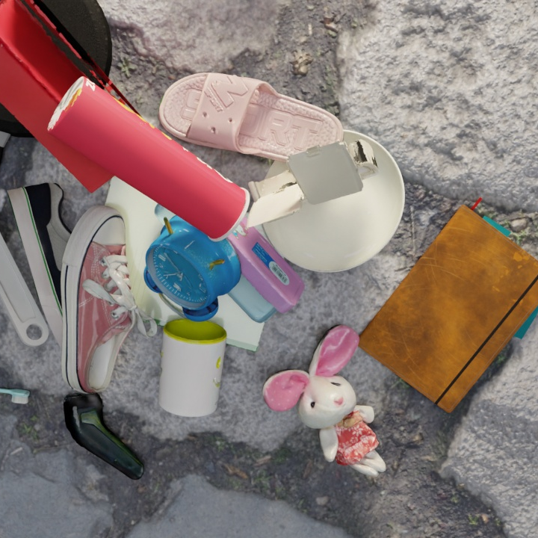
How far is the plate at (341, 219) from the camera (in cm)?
87.7
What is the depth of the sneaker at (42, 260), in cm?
89.5
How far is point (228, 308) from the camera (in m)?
0.918
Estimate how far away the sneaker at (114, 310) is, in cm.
85.9
